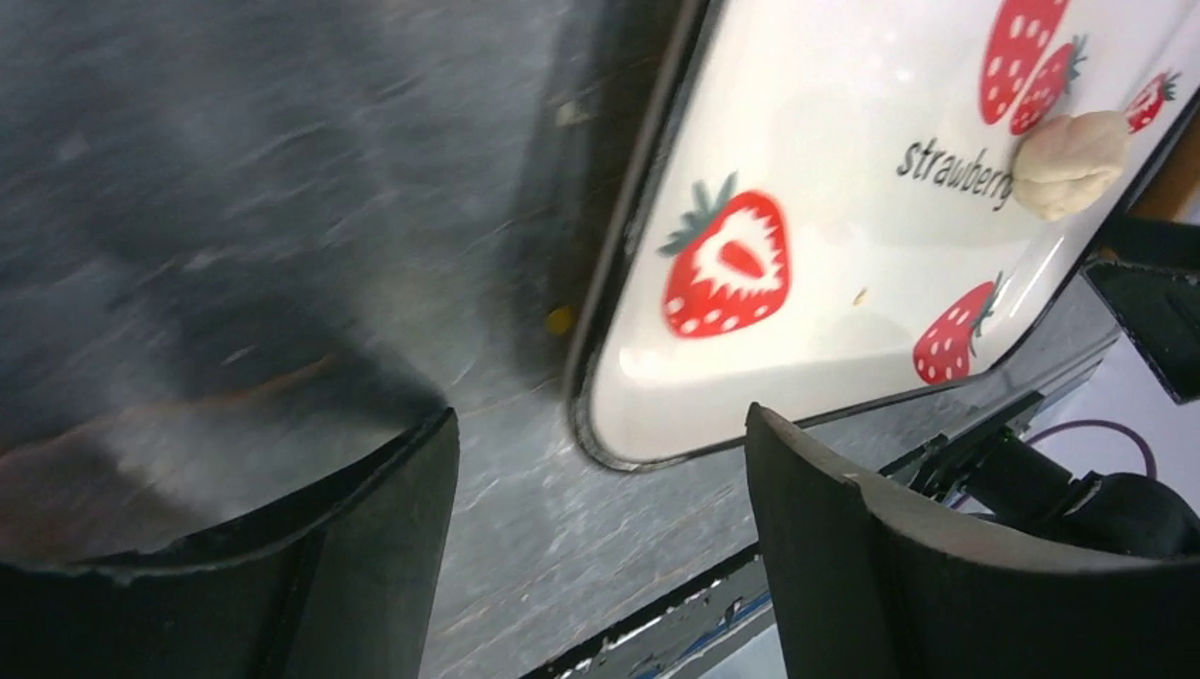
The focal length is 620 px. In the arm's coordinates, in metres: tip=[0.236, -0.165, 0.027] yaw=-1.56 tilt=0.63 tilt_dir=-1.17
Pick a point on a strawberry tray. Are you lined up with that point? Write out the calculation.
Strawberry tray: pixel (831, 272)
Going straight down, the gripper lands at: (556, 370)
Offset right in the picture ≈ 0.108 m
Offset up in the picture ≈ -0.005 m, ignoring height (the point only appears above the landing spot because of the viewpoint)
Picture right, in the arm's axes = (cos(yaw), sin(yaw)) = (cos(-1.56), sin(-1.56)) = (0.011, -1.000)
Picture up, in the arm's axes = (-sin(yaw), cos(yaw)) = (1.000, 0.011)
Move = offset right × picture right + offset up × picture up = 0.108 × (0.011, -1.000) + (-0.005) × (1.000, 0.011) = (-0.004, -0.108) m
New position = tip + move = (0.236, -0.165) + (-0.004, -0.108) = (0.232, -0.273) m
Distance to move = √((-0.004)² + (-0.108)²) = 0.108 m
Lined up (within 0.02 m)? 0.108 ≥ 0.02, so no
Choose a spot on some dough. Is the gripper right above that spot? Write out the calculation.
Dough: pixel (1073, 154)
Going straight down, the gripper lands at: (556, 370)
Offset right in the picture ≈ 0.220 m
Offset up in the picture ≈ 0.020 m
Picture right, in the arm's axes = (cos(yaw), sin(yaw)) = (cos(-1.56), sin(-1.56)) = (0.011, -1.000)
Picture up, in the arm's axes = (-sin(yaw), cos(yaw)) = (1.000, 0.011)
Move = offset right × picture right + offset up × picture up = 0.220 × (0.011, -1.000) + 0.020 × (1.000, 0.011) = (0.022, -0.220) m
New position = tip + move = (0.236, -0.165) + (0.022, -0.220) = (0.258, -0.385) m
Distance to move = √(0.022² + (-0.220)²) = 0.221 m
Lined up (within 0.02 m)? 0.221 ≥ 0.02, so no
